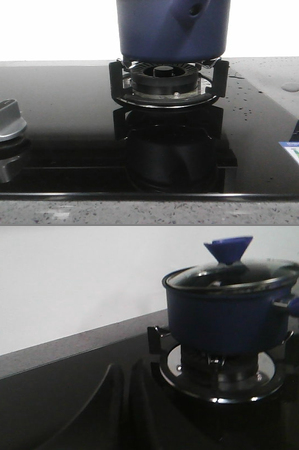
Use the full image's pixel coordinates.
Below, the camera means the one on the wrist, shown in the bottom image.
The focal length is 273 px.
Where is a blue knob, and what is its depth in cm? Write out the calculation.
Location: (228, 250)
Edge pixels: (228, 238), (231, 264)
Span in pixels = √((231 − 228)² + (264 − 238)²) = 26 px
True span ≈ 3.3 cm
Depth = focal length × true span / span in pixels = 273 × 3.3 / 26 = 34.6 cm
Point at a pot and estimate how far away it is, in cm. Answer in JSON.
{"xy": [221, 319], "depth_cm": 31.3}
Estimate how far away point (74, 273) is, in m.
0.56
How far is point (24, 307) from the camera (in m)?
0.54
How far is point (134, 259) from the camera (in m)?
0.61
